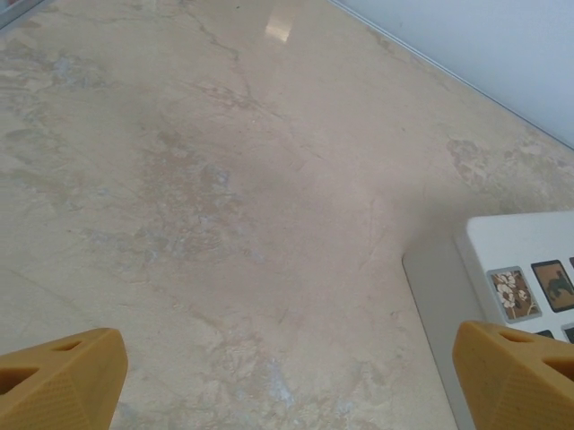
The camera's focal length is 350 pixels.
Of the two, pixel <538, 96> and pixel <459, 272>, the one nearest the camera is pixel <459, 272>.
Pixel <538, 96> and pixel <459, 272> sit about 19.4 in from each other.
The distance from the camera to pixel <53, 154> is 10.6 in.
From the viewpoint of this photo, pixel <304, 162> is 13.9 in away.
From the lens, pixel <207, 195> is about 11.8 in away.
